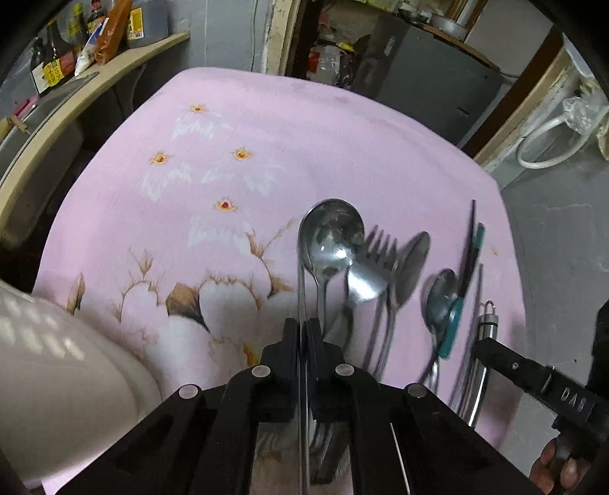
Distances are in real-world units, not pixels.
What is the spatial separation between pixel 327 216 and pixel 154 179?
12.6 cm

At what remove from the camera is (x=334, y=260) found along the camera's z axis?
130 millimetres

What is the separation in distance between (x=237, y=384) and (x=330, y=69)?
4.941ft

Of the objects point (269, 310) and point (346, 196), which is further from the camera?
point (346, 196)

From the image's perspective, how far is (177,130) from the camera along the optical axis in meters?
0.152

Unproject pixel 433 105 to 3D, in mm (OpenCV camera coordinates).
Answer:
(546, -657, 677)

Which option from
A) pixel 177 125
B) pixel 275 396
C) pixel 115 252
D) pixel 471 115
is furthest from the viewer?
pixel 471 115

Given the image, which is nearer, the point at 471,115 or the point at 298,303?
the point at 298,303

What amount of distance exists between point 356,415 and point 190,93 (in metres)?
0.271

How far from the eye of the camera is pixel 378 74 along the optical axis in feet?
2.238

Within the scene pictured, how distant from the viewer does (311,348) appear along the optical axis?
9.5 cm

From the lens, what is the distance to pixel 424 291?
0.150 m

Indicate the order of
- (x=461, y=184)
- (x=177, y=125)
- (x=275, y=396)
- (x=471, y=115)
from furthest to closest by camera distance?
1. (x=471, y=115)
2. (x=461, y=184)
3. (x=177, y=125)
4. (x=275, y=396)

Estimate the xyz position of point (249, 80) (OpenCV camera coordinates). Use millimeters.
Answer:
(-55, -198, 188)

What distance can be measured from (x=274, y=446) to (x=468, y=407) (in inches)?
5.54

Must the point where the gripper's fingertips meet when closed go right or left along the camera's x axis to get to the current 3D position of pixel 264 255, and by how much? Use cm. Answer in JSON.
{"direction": "left", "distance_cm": 2.1}

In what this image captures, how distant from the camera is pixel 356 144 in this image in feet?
0.596

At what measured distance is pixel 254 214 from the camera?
0.471ft

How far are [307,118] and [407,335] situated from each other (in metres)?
0.194

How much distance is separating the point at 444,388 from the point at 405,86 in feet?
3.209

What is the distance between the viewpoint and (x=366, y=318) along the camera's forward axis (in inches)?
5.33

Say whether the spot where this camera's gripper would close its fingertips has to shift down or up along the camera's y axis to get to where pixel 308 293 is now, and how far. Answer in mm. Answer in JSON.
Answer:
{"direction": "up", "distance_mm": 19}

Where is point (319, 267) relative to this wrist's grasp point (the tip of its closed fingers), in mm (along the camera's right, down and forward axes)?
(11, -33, 2)

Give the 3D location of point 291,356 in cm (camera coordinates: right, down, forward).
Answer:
(-0.4, 3.7, 9.0)

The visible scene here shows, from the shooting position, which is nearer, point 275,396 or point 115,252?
point 275,396

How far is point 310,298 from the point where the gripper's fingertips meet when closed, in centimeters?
1.7

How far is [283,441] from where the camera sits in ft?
0.334
